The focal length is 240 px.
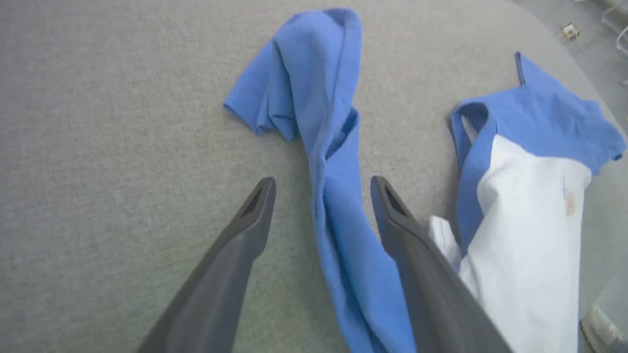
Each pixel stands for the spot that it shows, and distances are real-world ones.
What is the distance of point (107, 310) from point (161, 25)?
0.186 m

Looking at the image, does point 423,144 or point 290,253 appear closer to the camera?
point 290,253

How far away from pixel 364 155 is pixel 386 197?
82mm

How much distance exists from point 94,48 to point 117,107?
1.98 inches

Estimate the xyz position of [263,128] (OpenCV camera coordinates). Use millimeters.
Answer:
(-33, -26, 162)

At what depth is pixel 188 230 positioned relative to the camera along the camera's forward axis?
0.132m

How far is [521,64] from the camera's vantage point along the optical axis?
0.320 metres

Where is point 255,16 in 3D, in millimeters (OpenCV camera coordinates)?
(-48, -130, 204)

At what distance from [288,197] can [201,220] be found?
0.052 metres

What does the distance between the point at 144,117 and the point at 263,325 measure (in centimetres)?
14.0

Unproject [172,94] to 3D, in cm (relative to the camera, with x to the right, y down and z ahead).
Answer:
(-9.1, -4.8, 15.6)

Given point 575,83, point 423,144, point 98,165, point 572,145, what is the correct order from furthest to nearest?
point 575,83, point 572,145, point 423,144, point 98,165

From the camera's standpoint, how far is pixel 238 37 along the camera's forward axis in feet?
0.621

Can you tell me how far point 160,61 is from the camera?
0.162 meters

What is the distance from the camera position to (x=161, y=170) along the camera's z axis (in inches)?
5.42

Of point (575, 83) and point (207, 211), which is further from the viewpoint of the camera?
point (575, 83)

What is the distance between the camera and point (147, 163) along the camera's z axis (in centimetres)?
13.7

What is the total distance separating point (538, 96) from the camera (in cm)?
29.2

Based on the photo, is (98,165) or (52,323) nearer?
(52,323)

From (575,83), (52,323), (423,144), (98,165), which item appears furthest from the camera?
(575,83)

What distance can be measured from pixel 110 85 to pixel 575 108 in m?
0.483

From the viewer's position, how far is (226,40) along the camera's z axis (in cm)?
18.5

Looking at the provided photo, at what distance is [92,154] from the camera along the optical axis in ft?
0.429
